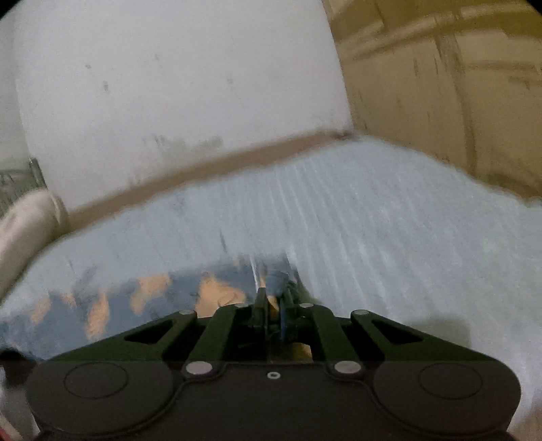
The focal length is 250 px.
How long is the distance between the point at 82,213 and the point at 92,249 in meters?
1.161

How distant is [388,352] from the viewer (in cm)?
6.0

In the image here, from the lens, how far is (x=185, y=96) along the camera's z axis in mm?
1187

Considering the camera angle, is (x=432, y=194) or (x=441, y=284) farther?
(x=432, y=194)

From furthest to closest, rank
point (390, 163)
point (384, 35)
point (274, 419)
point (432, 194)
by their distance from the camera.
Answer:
point (384, 35)
point (390, 163)
point (432, 194)
point (274, 419)

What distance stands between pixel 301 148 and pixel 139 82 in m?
1.039

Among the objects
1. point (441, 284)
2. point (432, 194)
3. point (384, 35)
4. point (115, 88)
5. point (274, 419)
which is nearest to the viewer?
point (274, 419)

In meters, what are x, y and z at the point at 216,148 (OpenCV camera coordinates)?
(-0.321, -0.475, 1.340)

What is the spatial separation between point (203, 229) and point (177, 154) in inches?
45.51

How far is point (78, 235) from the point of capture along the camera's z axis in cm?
62.6

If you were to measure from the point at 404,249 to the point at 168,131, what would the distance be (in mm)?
1422

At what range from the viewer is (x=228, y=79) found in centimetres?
115.2

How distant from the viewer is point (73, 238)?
61.6 centimetres

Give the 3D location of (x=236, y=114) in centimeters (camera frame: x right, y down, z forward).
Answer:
(-20.1, -64.1, 124.9)

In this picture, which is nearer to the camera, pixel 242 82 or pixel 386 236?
pixel 386 236

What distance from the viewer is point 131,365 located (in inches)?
1.96

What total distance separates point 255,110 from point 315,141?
1.402 ft

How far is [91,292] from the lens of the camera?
306 millimetres

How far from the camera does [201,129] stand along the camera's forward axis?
128.4cm

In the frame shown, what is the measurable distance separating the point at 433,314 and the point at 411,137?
0.701 metres

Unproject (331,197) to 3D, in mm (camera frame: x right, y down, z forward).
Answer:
(85, -52, 362)

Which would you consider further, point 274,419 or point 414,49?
point 414,49

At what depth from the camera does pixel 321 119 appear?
1.261 m
